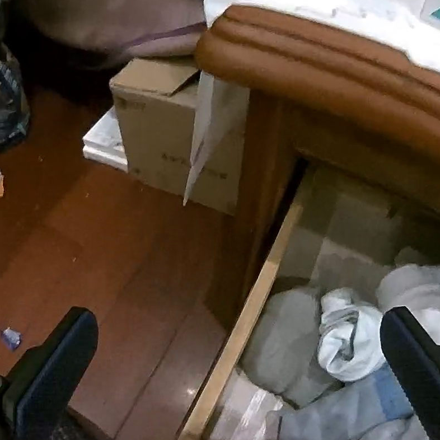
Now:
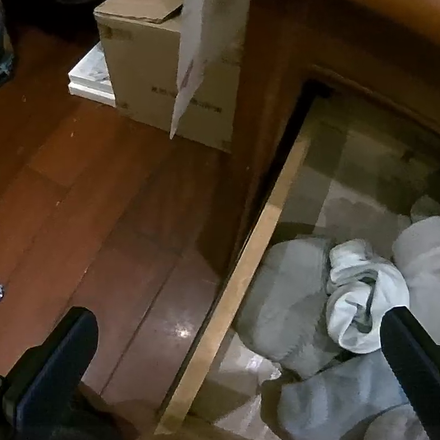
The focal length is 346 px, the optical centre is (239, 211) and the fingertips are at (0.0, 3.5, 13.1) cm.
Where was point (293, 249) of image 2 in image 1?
[290, 297]
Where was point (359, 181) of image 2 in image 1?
[348, 239]
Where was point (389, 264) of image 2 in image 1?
[371, 306]
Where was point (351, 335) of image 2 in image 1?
[337, 363]
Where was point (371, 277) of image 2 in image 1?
[354, 317]
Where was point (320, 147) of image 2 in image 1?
[312, 211]
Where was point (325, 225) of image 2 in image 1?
[318, 278]
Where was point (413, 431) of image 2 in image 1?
out of view
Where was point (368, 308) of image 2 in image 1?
[351, 341]
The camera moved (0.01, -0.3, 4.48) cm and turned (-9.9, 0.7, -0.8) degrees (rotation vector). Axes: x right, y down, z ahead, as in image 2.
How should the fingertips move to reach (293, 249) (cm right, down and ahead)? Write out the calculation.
In image 1: (290, 297)
Lens distortion: too large to triangulate
Depth ≈ 22.0 cm
Right of the camera = (x - centre x) × depth / focal length = (293 - 239) × 22.0 / 346 = 3.4 cm
Down from the camera = (y - centre y) × depth / focal length = (249 - 211) × 22.0 / 346 = 2.4 cm
Offset = (right, down, depth) - fingertips = (3.4, 2.4, 22.0) - (0.0, 3.5, 13.1) = (3.4, -1.1, 8.9) cm
Would closing now pinch that exact spot? no
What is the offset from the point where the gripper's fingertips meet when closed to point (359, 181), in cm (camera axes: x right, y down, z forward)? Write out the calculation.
In image 1: (348, 239)
Lens distortion: too large to triangulate
Depth ≈ 29.1 cm
Right of the camera ≈ 10.6 cm
Down from the camera ≈ -2.6 cm
Offset = (right, down, depth) - fingertips = (10.6, -2.6, 29.1) - (0.0, 3.5, 13.1) = (10.6, -6.1, 16.0) cm
Would closing now pinch that exact spot? no
